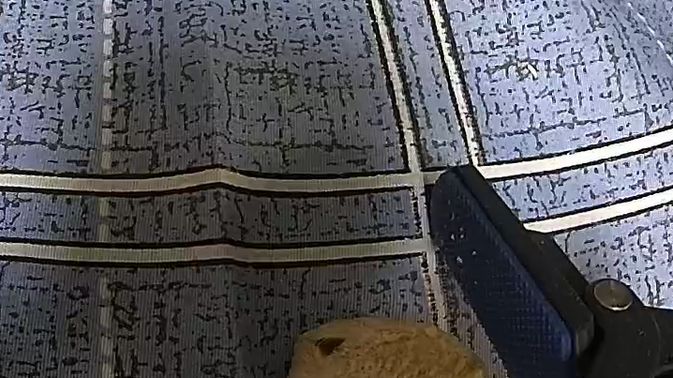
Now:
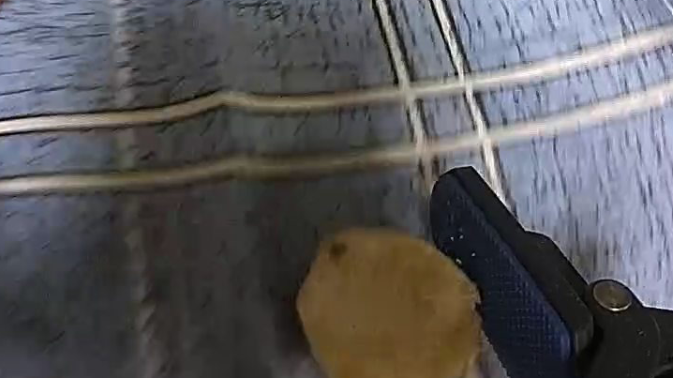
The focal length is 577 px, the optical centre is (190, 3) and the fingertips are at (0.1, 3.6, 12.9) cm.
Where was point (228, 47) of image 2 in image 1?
[225, 118]
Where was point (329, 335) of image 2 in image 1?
out of view
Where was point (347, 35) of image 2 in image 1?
[357, 112]
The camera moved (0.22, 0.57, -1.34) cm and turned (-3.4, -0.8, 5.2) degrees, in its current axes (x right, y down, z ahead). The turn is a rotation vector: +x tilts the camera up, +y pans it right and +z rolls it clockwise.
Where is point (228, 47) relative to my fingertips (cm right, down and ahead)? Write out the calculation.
Match in image 1: (225, 118)
Lens distortion: small
Corrected for the turn = (225, 118) rotated by (3.4, 0.8, -5.2) degrees = (241, 79)
Disparity in y = 79 - 47 = 32 px
Pixels from centre = 79 - 3 = 76 px
Depth = (focal length × move down - pixels from centre × move ahead) / disparity = (577 × 0.57 - 76 × (-1.34)) / 32 = (328.89 - (-101.84)) / 32 = 430.73 / 32 = 13.5 cm
Right of the camera = (x - centre x) × depth / focal length = (228 - 190) × 13.5 / 577 = 0.9 cm
Down from the camera = (y - centre y) × depth / focal length = (47 - 3) × 13.5 / 577 = 1.0 cm
Offset = (right, down, depth) - fingertips = (0.9, 1.0, 13.5) - (0.1, 3.6, 12.9) = (0.8, -2.6, 0.6) cm
Between the fingers? no
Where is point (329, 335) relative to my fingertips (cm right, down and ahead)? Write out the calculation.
Match in image 1: out of view, so can't triangulate
Depth ≈ 9.2 cm
Right of the camera ≈ 2.6 cm
Down from the camera ≈ 6.2 cm
Offset = (right, down, depth) - fingertips = (2.6, 6.2, 9.2) - (0.1, 3.6, 12.9) = (2.5, 2.6, -3.7) cm
Between the fingers? maybe
